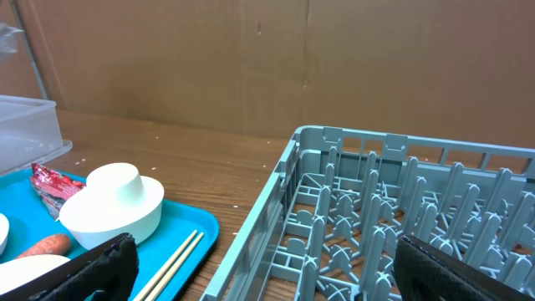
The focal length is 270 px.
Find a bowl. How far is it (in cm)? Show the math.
Position in the image: (114, 208)
Edges: (87, 185), (147, 237)
Size in the image = sqrt((147 - 87)**2 + (237 - 185)**2) = 79 px
Actual size ~ 9.4 cm
Depth = focal length * actual size / size in the image = 270 * 9.4 / 79 = 32.1 cm
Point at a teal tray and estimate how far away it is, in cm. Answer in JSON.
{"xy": [32, 225], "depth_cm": 37.3}
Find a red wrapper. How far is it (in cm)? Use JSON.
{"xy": [54, 186], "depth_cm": 40.5}
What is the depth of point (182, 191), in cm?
45.7
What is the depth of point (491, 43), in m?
0.452
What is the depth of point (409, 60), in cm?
50.1
